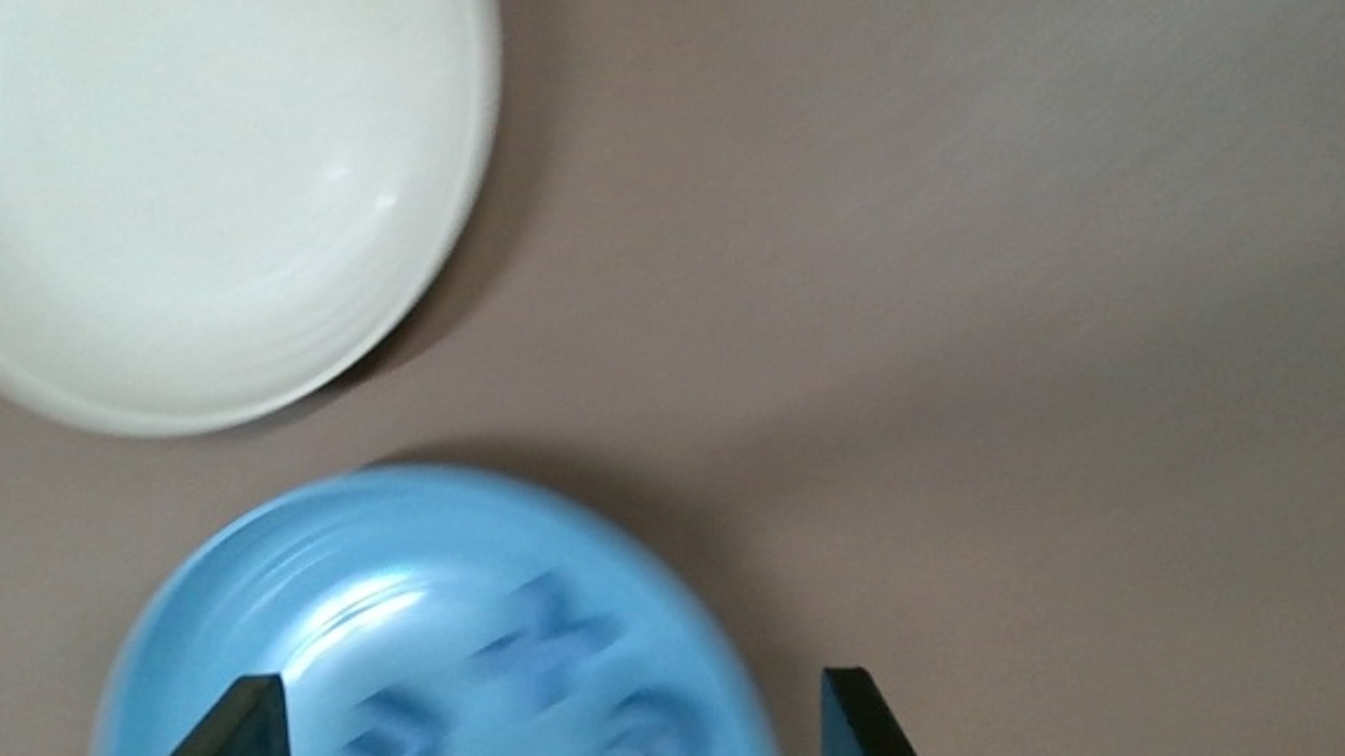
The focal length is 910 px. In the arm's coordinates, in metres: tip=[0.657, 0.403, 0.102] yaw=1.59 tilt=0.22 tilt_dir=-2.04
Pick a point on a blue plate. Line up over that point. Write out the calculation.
Blue plate: at (532, 733)
Going straight down, the gripper lands at: (646, 554)
Error right in the image ≈ -0.035 m
Error up in the image ≈ -0.055 m
Image right, in the arm's axes = (cos(yaw), sin(yaw)) = (cos(1.59), sin(1.59)) = (-0.019, 1.000)
Image up, in the arm's axes = (-sin(yaw), cos(yaw)) = (-1.000, -0.019)
Move = error right × image right + error up × image up = -0.035 × (-0.019, 1.000) + (-0.055) × (-1.000, -0.019) = (0.056, -0.034) m
New position = tip + move = (0.657, 0.403) + (0.056, -0.034) = (0.713, 0.369) m
Distance to move = √(0.056² + (-0.034)²) = 0.066 m
Lined up before moving (within 0.02 m)? 0.066 ≥ 0.02, so no
